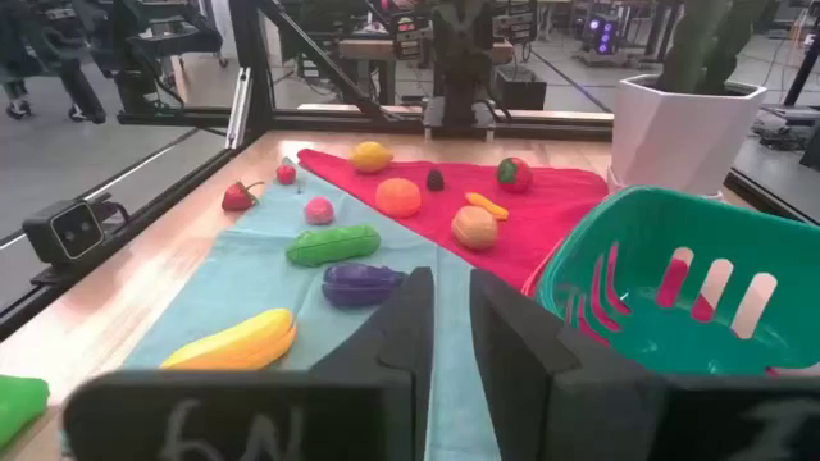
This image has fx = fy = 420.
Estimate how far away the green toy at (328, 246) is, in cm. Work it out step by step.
Real size ≈ 8.8 cm
Edge pixels: (287, 251), (380, 240)
Apparent size = √((380 − 287)² + (251 − 240)²) = 94 px
Depth = focal length × real size ÷ apparent size = 420 × 8.8 ÷ 94 = 39.3 cm
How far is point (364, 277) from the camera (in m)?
0.338
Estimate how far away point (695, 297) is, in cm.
34.0
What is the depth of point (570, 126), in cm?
73.4
